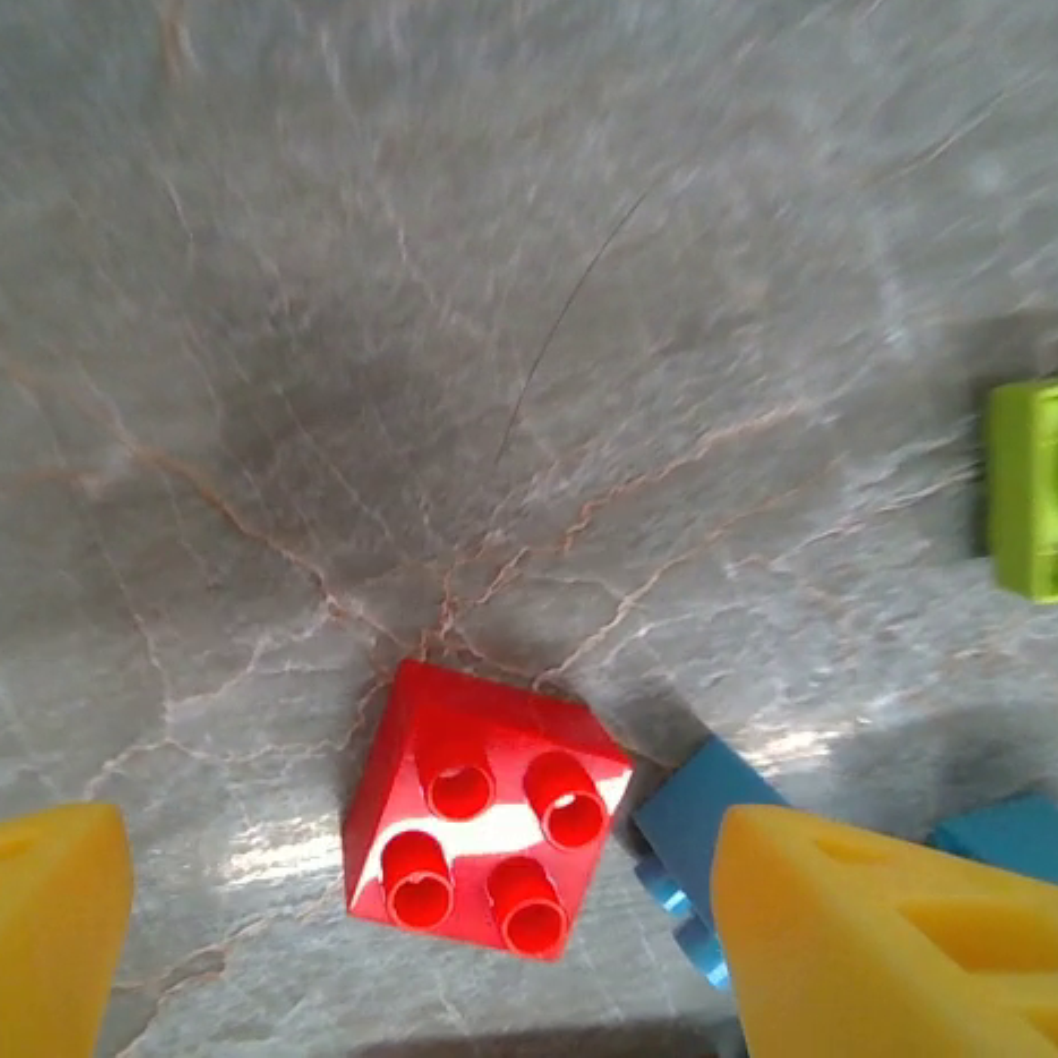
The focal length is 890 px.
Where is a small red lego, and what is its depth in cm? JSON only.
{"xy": [492, 787], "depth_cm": 11.6}
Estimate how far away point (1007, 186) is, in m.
0.132
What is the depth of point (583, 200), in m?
0.125
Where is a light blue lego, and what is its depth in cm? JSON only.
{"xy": [1025, 837], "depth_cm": 14.3}
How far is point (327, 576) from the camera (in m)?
0.131
